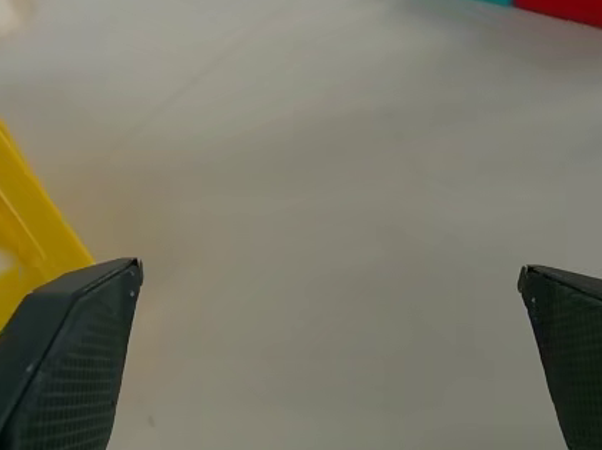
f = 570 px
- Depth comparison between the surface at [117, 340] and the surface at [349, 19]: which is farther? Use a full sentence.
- In this photo, of the surface at [117, 340] and the surface at [349, 19], the more distant one is the surface at [349, 19].
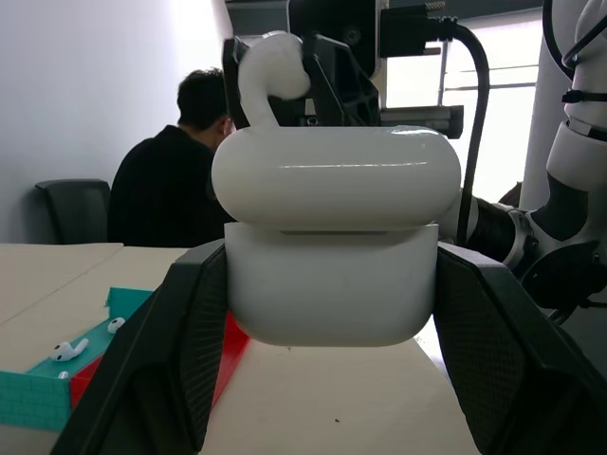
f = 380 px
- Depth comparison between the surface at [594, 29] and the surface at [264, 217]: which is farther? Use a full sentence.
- In this photo, of the surface at [594, 29] and the surface at [264, 217], the more distant one is the surface at [594, 29].
